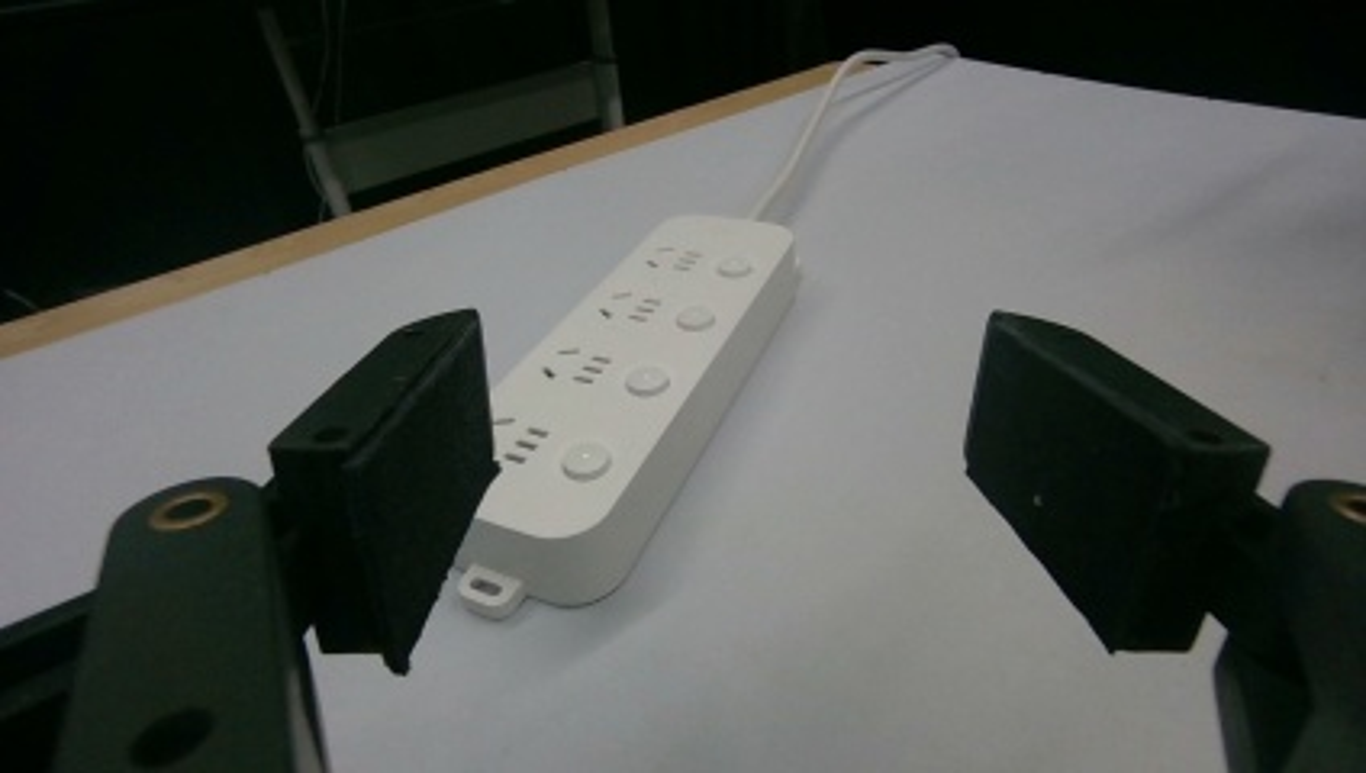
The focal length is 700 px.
From the viewpoint of this photo, the power strip is 245mm away.
From where the picture was taken, the round button seen at (584, 462) is about 217mm away.
The breadth of the power strip is about 74mm.
